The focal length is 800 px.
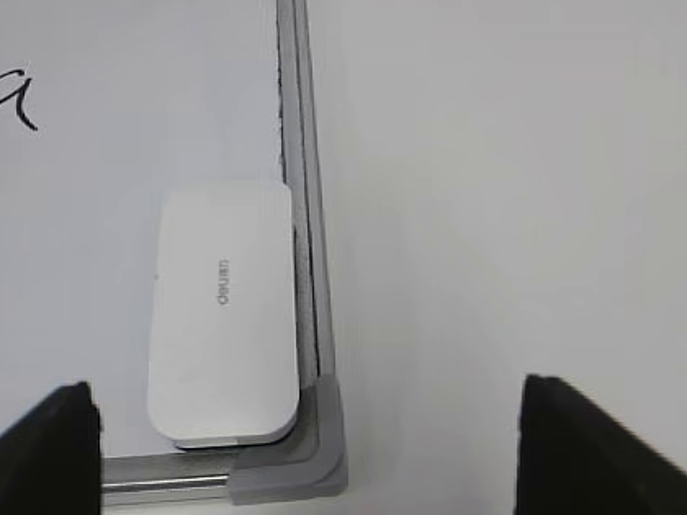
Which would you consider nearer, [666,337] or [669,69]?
[666,337]

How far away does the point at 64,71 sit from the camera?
482 mm

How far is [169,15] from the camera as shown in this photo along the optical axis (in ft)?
1.678

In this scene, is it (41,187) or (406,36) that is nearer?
(41,187)

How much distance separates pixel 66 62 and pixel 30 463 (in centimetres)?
43.9

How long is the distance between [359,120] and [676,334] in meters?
0.201

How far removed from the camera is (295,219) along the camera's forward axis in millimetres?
406

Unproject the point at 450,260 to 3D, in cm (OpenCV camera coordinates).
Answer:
(5.3, 0.2, 40.1)

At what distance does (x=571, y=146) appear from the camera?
44.5 cm

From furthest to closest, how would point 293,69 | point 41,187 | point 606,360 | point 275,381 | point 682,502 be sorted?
point 293,69
point 41,187
point 606,360
point 275,381
point 682,502

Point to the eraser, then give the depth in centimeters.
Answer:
(223, 314), 33.6 centimeters

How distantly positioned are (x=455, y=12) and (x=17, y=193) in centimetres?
28.8

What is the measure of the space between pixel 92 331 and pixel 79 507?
0.279 meters

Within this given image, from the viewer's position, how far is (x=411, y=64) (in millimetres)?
487

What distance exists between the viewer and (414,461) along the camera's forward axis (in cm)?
34.0

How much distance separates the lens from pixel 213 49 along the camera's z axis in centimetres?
49.0

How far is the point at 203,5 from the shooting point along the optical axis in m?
0.516

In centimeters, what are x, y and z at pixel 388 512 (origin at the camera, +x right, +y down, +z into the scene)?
(1.8, 10.4, 32.8)
